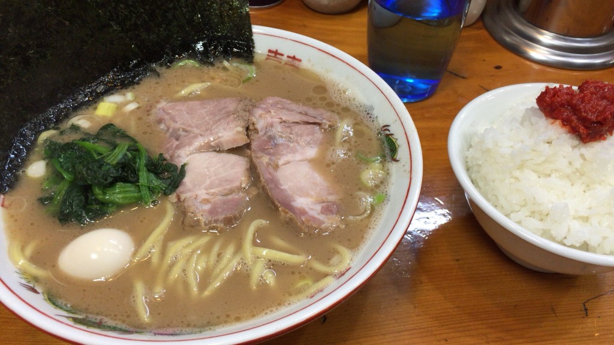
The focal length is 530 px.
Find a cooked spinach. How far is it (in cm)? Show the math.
Position in the image: (104, 175)
Edge pixels: (44, 182), (184, 168)
Span in the image = sqrt((184 - 44)^2 + (182 - 168)^2) = 141 px
Real span: about 7.7 cm
Distance = focal length * real span / span in the image = 530 * 7.7 / 141 = 28.9 cm
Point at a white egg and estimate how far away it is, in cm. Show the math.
Position in the image: (97, 254)
Edge pixels: (59, 265), (134, 244)
Span in the image = sqrt((134 - 59)^2 + (265 - 244)^2) = 78 px
Real span: about 3.8 cm
Distance = focal length * real span / span in the image = 530 * 3.8 / 78 = 25.8 cm
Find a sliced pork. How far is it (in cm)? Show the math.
Position in the image: (294, 161)
Edge pixels: (272, 97), (318, 230)
Span in the image = sqrt((318 - 272)^2 + (230 - 97)^2) = 141 px
Real span: about 8.2 cm
Distance = focal length * real span / span in the image = 530 * 8.2 / 141 = 30.8 cm
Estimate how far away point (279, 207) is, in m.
0.281
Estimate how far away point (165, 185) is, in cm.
29.1
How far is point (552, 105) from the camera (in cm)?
29.1
